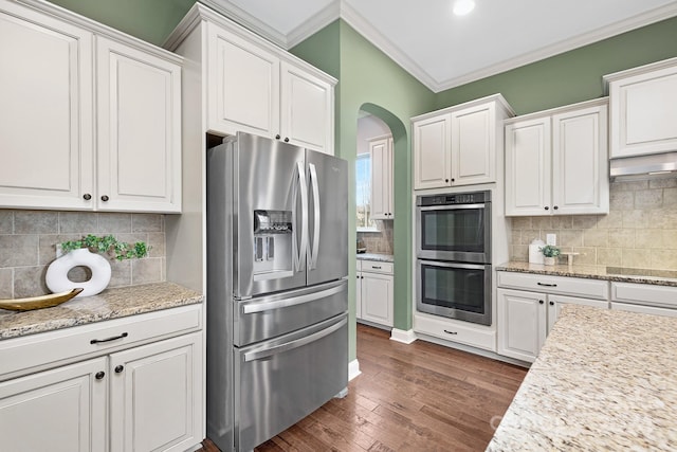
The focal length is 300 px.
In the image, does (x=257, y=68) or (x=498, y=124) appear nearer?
(x=257, y=68)

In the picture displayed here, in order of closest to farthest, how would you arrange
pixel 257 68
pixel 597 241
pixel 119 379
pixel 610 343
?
pixel 610 343, pixel 119 379, pixel 257 68, pixel 597 241

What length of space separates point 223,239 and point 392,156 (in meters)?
2.81

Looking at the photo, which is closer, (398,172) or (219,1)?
(219,1)

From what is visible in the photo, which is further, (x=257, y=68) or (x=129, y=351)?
(x=257, y=68)

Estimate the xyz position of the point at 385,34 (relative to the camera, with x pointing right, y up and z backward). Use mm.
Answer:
(445, 1808, -2875)

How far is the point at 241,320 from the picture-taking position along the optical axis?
5.47 feet

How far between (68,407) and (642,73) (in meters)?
4.26

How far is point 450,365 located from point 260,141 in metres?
2.59

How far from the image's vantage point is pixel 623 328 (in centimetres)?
111

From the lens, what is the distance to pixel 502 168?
3113mm

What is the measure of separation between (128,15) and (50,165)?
121 centimetres

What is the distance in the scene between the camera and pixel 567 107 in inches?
111

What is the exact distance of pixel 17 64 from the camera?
146 centimetres

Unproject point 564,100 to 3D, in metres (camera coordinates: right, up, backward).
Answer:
(2.31, 1.29, -3.11)

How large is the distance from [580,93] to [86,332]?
4305mm

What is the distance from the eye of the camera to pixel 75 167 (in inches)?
63.4

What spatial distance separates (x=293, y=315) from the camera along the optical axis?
1.90m

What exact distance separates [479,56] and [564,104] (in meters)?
0.99

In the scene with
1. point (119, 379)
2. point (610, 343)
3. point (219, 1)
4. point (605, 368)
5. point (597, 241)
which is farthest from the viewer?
point (597, 241)

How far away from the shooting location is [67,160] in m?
1.59

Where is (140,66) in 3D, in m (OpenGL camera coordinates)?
(-1.18, 0.95, -1.81)

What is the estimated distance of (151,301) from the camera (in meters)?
1.63
